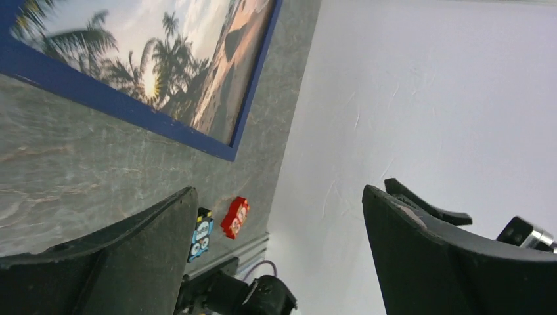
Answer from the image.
| the point at 230,46 z-depth (millimetres) | 395 |
| the point at 223,262 depth from viewpoint (millimetres) | 546 |
| the point at 532,119 range from camera (millimetres) | 644 |
| more remote of the point at 503,240 and the point at 504,138 | point at 504,138 |
| farther of the point at 326,128 and the point at 257,15 | point at 326,128 |
| the point at 230,46 to the point at 504,138 dist (millimetres) | 658 |
